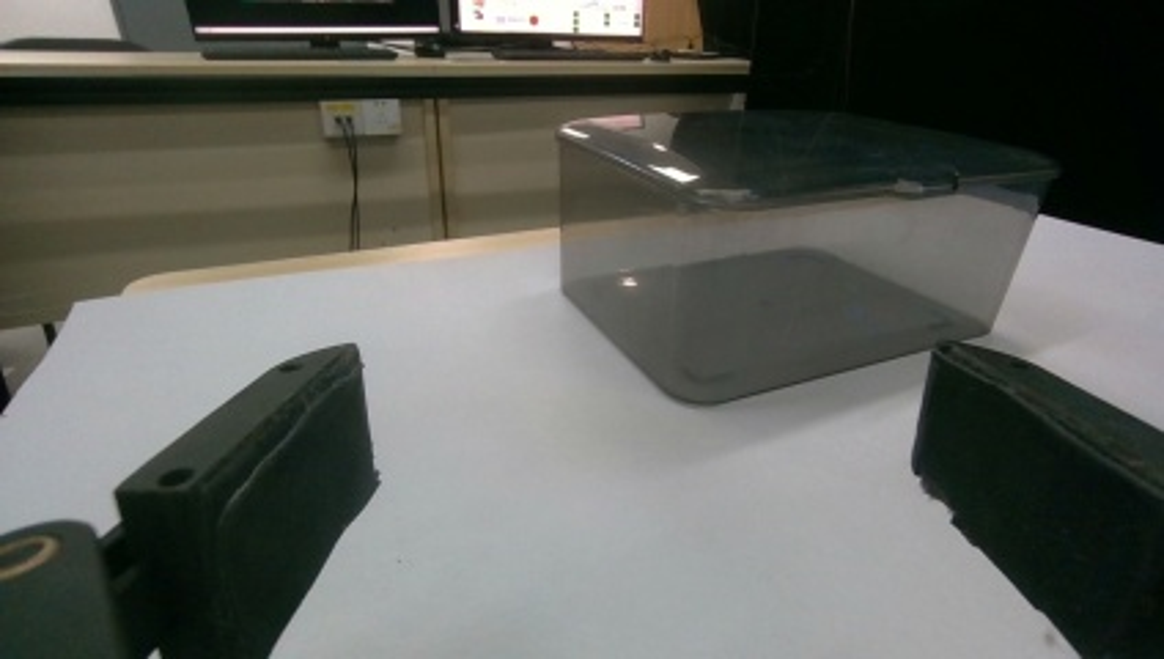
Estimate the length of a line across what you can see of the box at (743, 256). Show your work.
True size ≈ 25.7 cm
Edges: (560, 263), (1024, 247)
Apparent size = √((1024 - 560)² + (263 - 247)²) = 464 px
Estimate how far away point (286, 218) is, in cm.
136.9
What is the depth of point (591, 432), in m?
0.258
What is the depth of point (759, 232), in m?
0.242
